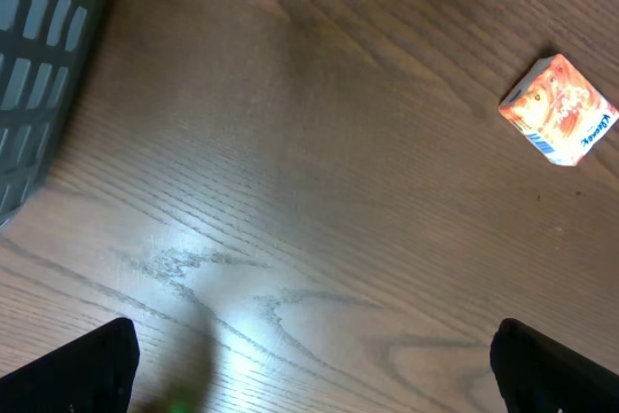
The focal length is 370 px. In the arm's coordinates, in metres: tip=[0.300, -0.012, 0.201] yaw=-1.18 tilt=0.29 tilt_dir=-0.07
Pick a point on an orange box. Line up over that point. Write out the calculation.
Orange box: at (559, 109)
Spot straight below the gripper: (278, 199)
Offset right in the image ≈ 0.211 m
Offset up in the image ≈ 0.072 m
Image right, in the arm's axes = (cos(yaw), sin(yaw)) = (cos(-1.18), sin(-1.18)) = (0.381, -0.925)
Image up, in the arm's axes = (-sin(yaw), cos(yaw)) = (0.925, 0.381)
Move = offset right × image right + offset up × image up = 0.211 × (0.381, -0.925) + 0.072 × (0.925, 0.381) = (0.147, -0.168) m
Target = tip + move = (0.300, -0.012) + (0.147, -0.168) = (0.447, -0.180) m
Distance to move = √(0.147² + (-0.168)²) = 0.223 m
Lined up before the move (within 0.02 m)? 0.223 ≥ 0.02, so no
